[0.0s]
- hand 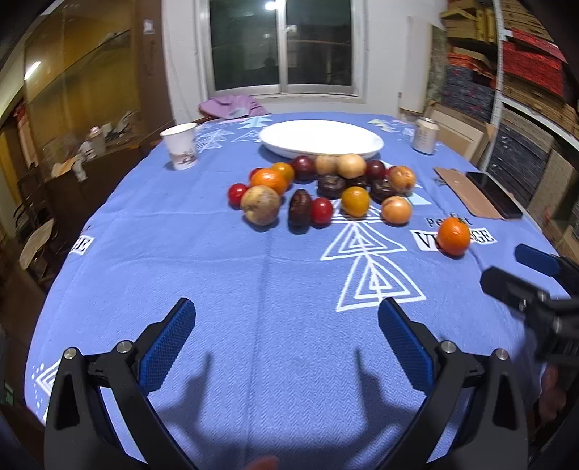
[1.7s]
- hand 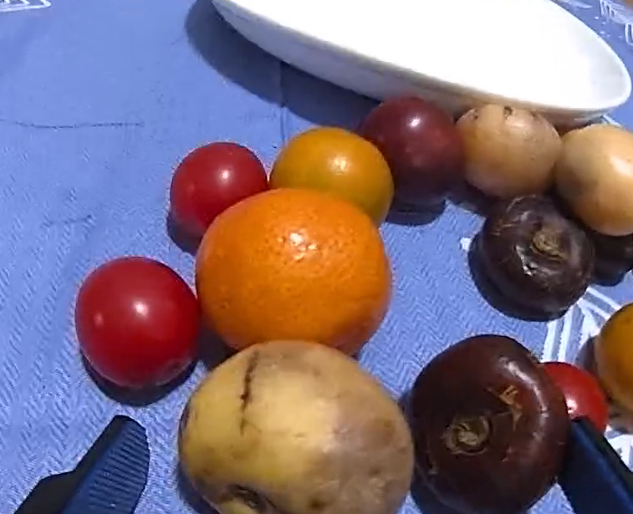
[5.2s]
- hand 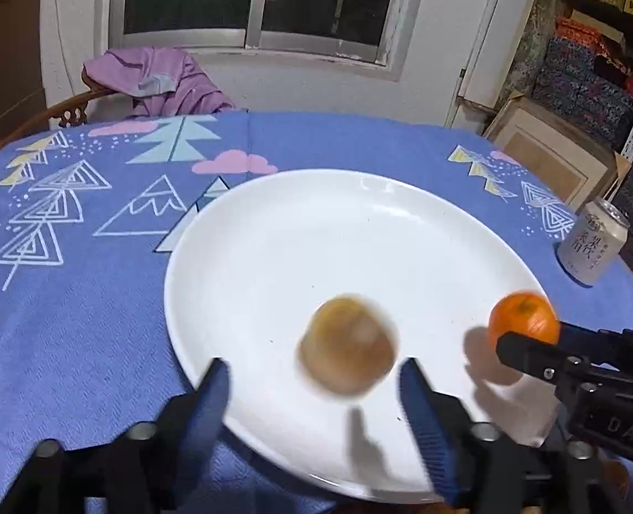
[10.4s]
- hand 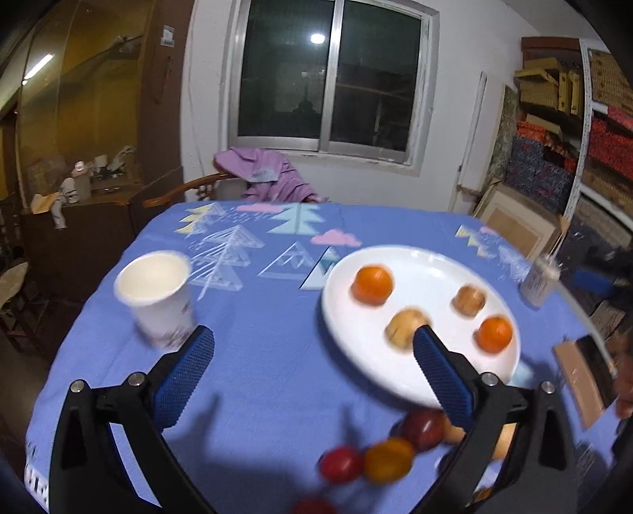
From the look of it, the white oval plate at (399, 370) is 8.2 in from the camera.
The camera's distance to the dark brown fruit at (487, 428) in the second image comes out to 3.8 in.
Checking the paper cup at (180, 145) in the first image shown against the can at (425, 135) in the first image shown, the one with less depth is the paper cup.
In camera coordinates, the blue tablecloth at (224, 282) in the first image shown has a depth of 7.8 in.
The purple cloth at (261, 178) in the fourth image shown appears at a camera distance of 37.9 in.
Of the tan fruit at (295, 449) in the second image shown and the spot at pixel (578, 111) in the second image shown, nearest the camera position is the tan fruit at (295, 449) in the second image shown.
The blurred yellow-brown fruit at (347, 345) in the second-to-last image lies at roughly 5.5 in from the camera.
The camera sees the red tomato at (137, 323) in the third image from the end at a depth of 4.2 in.
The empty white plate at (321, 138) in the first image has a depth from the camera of 18.9 in.
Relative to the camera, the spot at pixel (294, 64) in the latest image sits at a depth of 40.8 in.
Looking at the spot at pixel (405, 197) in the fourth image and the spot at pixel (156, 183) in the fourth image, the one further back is the spot at pixel (405, 197) in the fourth image.
